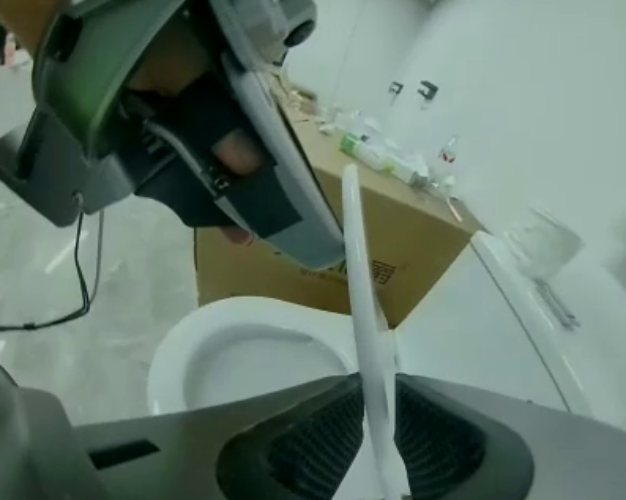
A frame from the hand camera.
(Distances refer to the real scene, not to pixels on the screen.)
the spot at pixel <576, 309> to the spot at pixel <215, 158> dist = 62.9 centimetres.
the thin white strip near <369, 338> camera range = 11.2 centimetres.
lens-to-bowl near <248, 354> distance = 40.6 centimetres.
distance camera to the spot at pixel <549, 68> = 44.4 centimetres.
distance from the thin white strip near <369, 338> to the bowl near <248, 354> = 35.5 centimetres.
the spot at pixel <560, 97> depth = 40.2 centimetres.
